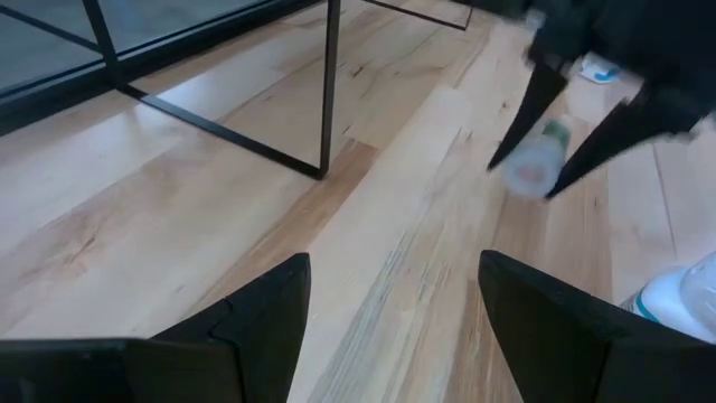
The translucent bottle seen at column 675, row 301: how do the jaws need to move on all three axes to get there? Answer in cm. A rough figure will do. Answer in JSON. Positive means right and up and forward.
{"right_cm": 11, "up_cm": -3, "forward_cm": 3}
